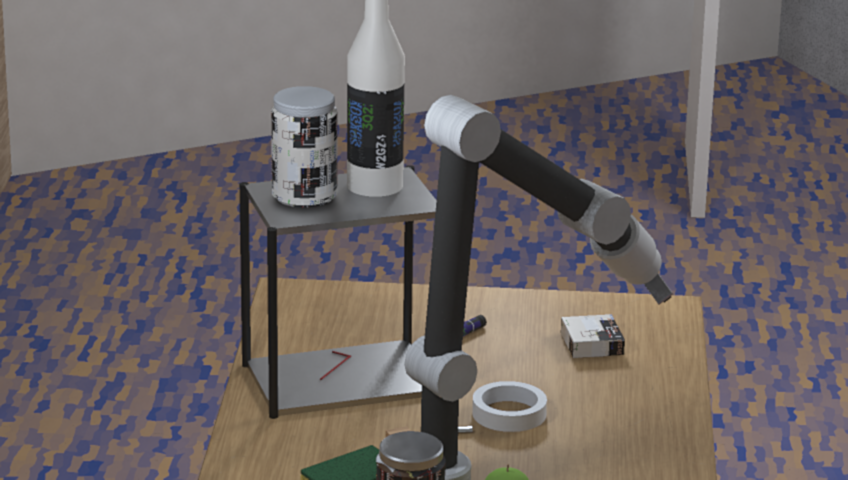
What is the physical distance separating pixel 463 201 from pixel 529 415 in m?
0.424

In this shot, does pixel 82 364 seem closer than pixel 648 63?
Yes

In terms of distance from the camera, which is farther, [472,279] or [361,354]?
[472,279]

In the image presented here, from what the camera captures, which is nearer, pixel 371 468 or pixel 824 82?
pixel 371 468

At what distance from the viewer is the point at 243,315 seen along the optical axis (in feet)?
11.146

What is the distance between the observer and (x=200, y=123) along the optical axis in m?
6.103

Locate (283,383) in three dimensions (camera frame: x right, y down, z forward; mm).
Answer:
(-193, 197, 3366)

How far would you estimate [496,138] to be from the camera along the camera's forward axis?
2.947 meters

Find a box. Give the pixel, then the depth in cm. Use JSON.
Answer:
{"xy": [592, 336], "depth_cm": 348.0}

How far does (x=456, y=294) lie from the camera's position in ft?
9.874

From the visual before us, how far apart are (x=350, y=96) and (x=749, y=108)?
332.3cm

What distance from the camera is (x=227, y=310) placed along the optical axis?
5.268 m

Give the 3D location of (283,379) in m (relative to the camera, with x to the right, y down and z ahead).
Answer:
(-0.193, 0.192, 3.377)

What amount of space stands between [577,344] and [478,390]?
20.7 centimetres

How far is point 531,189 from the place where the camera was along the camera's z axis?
9.862 feet

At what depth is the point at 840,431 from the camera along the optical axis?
15.801 ft

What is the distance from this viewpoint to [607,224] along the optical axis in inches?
119.97

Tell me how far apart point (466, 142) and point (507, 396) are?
544 millimetres
